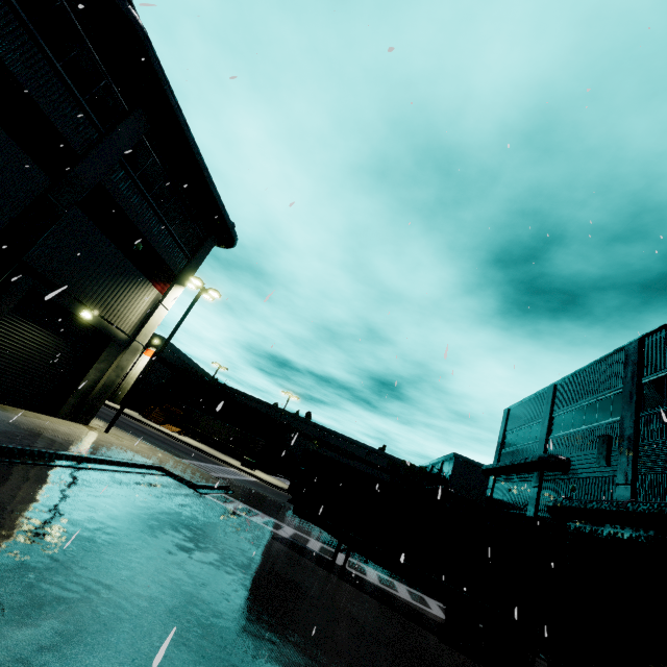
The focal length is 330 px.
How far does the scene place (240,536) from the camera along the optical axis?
37.3 feet

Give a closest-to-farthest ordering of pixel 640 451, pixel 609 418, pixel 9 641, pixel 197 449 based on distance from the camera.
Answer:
1. pixel 9 641
2. pixel 640 451
3. pixel 609 418
4. pixel 197 449

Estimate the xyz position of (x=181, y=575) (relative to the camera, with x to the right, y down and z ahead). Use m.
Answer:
(-3.06, 4.89, 6.73)

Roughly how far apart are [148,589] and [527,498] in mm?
24721

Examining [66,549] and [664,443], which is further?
[664,443]

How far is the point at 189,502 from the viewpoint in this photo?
12664 millimetres

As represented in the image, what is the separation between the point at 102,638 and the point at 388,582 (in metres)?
13.9

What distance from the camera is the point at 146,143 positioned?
15492 millimetres

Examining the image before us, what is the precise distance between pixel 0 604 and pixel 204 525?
736 cm

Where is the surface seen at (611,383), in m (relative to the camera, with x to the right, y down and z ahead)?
(15.39, 2.74, 18.48)

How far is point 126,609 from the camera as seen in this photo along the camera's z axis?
195 inches

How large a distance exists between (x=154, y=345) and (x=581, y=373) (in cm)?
5002

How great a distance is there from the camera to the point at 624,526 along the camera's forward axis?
5598mm

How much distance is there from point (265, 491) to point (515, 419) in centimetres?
2252

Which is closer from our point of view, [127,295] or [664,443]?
[664,443]

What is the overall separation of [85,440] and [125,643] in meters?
12.2

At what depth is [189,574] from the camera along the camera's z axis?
6.92m

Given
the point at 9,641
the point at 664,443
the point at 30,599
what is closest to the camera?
the point at 9,641

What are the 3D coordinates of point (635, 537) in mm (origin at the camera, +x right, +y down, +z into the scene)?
(4771, 3222, 5273)

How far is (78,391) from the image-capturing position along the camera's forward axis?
54.3ft

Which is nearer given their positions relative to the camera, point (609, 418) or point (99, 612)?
point (99, 612)

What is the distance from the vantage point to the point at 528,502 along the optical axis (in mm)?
22062

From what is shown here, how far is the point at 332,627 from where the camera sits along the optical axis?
755cm
